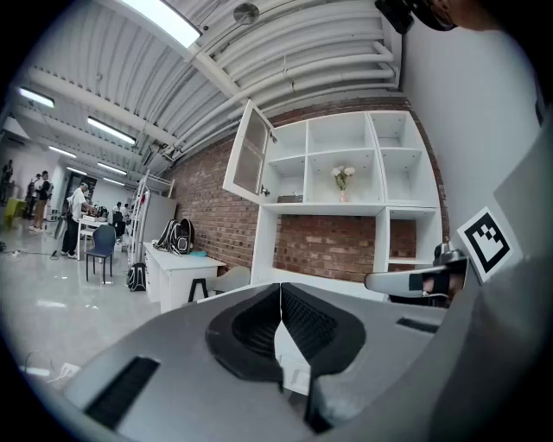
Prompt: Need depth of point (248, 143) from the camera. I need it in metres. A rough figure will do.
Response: 0.69 m, roughly.

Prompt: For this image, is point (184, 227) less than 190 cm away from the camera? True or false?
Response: true

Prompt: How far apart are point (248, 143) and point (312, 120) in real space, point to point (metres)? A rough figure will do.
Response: approx 0.49 m

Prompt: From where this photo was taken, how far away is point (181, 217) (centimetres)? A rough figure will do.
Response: Roughly 201 cm from the viewpoint.

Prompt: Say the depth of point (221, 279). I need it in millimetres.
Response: It's roughly 1084 mm from the lens.

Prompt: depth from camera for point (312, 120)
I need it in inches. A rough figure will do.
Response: I'd estimate 30 in.

